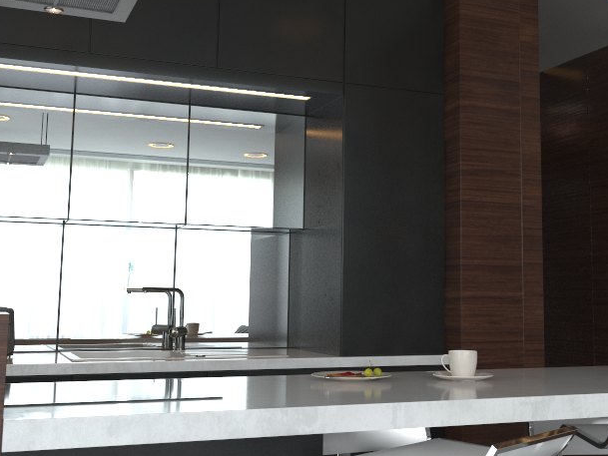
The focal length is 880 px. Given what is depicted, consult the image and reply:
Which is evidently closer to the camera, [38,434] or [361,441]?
[38,434]

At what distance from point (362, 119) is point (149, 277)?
1.23m

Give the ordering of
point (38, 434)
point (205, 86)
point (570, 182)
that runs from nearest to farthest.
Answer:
point (38, 434) < point (205, 86) < point (570, 182)

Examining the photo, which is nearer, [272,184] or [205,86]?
[205,86]

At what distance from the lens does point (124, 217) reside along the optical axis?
3902mm

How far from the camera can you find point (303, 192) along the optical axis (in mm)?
4187

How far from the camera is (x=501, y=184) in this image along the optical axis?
3848 mm

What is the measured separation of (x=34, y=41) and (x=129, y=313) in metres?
1.32

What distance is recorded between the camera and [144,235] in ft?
13.5

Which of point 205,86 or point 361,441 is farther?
point 205,86

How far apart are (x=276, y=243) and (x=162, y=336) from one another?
69 cm

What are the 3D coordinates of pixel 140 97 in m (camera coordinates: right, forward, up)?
(-0.72, 3.91, 0.58)

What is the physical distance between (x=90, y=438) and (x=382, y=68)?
2.43m

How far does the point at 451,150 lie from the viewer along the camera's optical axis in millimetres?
3867

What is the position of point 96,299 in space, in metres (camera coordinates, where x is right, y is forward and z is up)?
(-0.92, 4.03, -0.32)

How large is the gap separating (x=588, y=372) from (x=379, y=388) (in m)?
0.91

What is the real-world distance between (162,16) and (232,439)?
77.6 inches

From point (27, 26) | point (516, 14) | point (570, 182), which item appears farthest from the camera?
point (570, 182)

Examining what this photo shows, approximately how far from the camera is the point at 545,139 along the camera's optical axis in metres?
5.81

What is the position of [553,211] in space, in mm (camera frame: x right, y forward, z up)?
(1644, 5705, 111)

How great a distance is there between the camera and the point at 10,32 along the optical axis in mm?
3331

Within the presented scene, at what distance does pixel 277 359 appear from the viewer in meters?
3.56

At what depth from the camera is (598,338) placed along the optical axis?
5237mm
